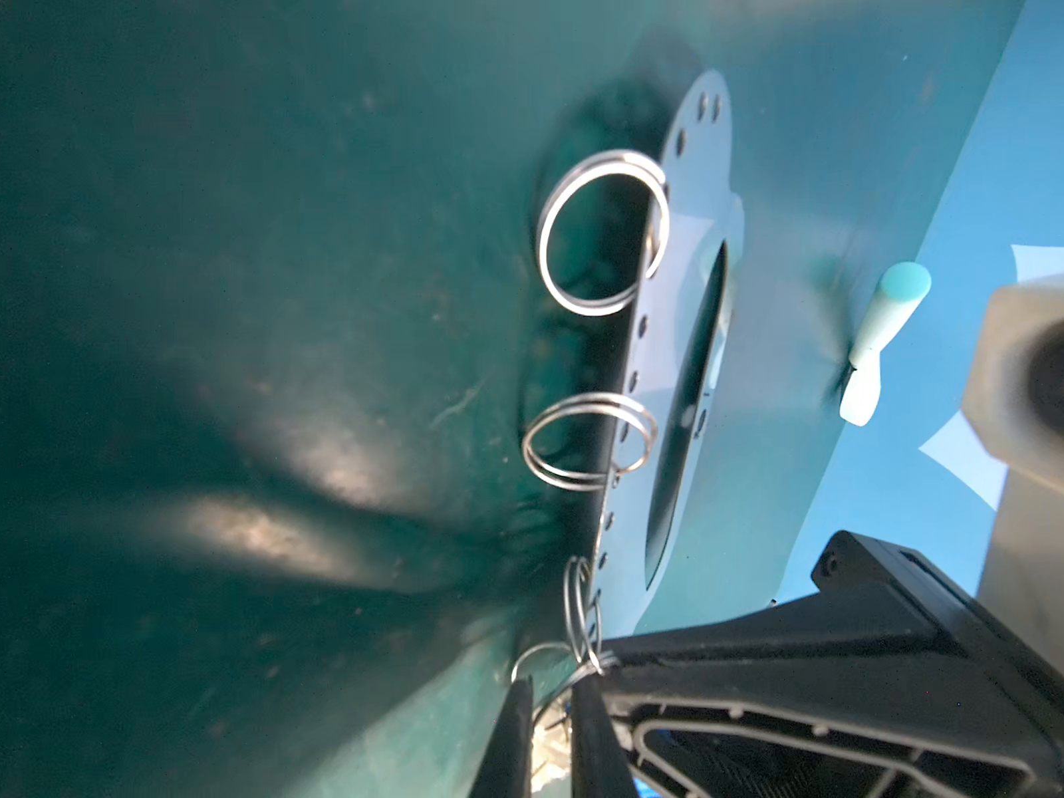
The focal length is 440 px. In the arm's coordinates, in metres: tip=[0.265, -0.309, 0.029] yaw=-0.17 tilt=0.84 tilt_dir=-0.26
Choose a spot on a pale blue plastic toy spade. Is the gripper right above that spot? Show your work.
Pale blue plastic toy spade: at (882, 338)
Going straight down, the gripper lands at: (488, 646)
Offset right in the image ~ 0.330 m
Offset up in the image ~ -0.006 m (measured in the arm's xy plane; from this camera angle, the point appears above the landing spot)
Image right, in the arm's axes = (cos(yaw), sin(yaw)) = (cos(-0.17), sin(-0.17)) = (0.986, -0.169)
Image up, in the arm's axes = (-sin(yaw), cos(yaw)) = (0.169, 0.986)
Move = offset right * image right + offset up * image up = 0.330 * (0.986, -0.169) + (-0.006) * (0.169, 0.986) = (0.324, -0.062) m
New position = tip + move = (0.265, -0.309) + (0.324, -0.062) = (0.589, -0.371) m
Distance to move = sqrt(0.324**2 + (-0.062)**2) = 0.330 m
Lined up (within 0.02 m)? 0.330 >= 0.02, so no
